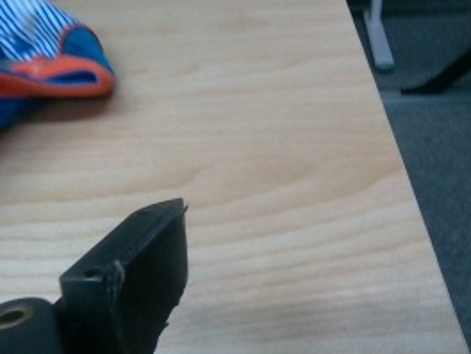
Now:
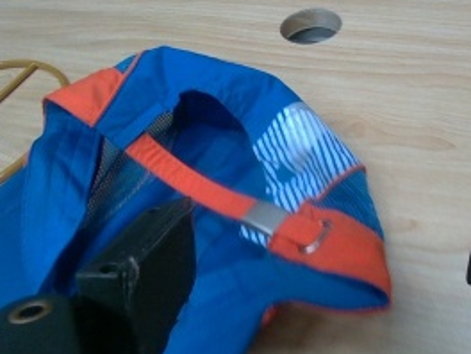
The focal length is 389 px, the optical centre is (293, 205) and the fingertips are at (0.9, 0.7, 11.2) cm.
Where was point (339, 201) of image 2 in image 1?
[71, 52]
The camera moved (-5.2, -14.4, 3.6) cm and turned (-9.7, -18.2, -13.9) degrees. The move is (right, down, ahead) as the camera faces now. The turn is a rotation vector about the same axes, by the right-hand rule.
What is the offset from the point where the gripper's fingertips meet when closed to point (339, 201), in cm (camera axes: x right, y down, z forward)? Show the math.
Same point in image 1: (71, 52)
Lens distortion: small
With the camera's turn undone = (71, 52) rotated by (9.7, 18.2, 13.9) degrees = (249, -43)
Parallax in y = -43 − 201 = -244 px
Pixels from centre = -43 − 205 = -248 px
Depth = (focal length × move down − pixels from centre × move ahead) ÷ parallax = (389 × (-14.4) − (-248) × 3.6) ÷ (-244) = (-5601.6 − (-892.8)) ÷ (-244) = -4708.8 ÷ (-244) = 19.3 cm
Right of the camera = (x − centre x) × depth ÷ focal length = (339 − 293) × 19.3 ÷ 389 = 2.3 cm
Down from the camera = (y − centre y) × depth ÷ focal length = (201 − 205) × 19.3 ÷ 389 = -0.2 cm
Offset = (right, down, depth) − fingertips = (2.3, -0.2, 19.3) − (0.9, 0.7, 11.2) = (1.4, -0.9, 8.1) cm
If I closed now, would that point be between the fingertips? no
